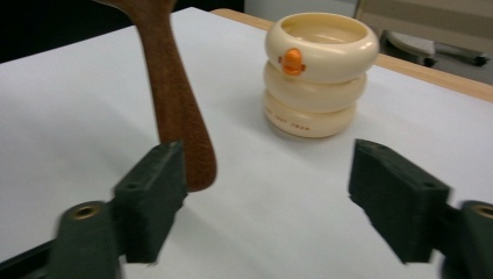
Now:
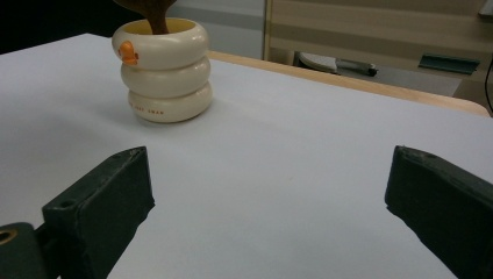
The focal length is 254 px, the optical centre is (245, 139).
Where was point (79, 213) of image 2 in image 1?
on the gripper
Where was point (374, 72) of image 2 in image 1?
[484, 62]
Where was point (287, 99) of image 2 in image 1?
[440, 121]
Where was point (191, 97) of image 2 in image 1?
[340, 113]
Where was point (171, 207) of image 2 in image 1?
[337, 259]
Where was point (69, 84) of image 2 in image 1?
[189, 70]
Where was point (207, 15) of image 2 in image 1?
out of view
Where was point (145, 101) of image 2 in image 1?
[289, 113]
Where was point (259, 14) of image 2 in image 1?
out of view
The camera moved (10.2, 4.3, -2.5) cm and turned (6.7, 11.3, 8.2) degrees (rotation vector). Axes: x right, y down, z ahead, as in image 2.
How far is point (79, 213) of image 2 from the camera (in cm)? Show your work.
Same point in image 1: it moves with the camera, so can't triangulate
Depth by eye ~ 5.8 cm
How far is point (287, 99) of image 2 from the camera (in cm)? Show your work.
Same point in image 1: (440, 121)
Lens distortion: small
With the camera's turn undone = (440, 121) rotated by (-6.7, -11.3, -8.2) degrees = (367, 130)
Disparity in x = 367 - 287 = 80 px
Pixels from centre = 367 - 245 = 122 px
Depth = (focal length * move right - pixels from centre * move ahead) / disparity = (254 * 10.2 - 122 * (-2.5)) / 80 = (2590.8 - (-305)) / 80 = 2895.8 / 80 = 36.2 cm
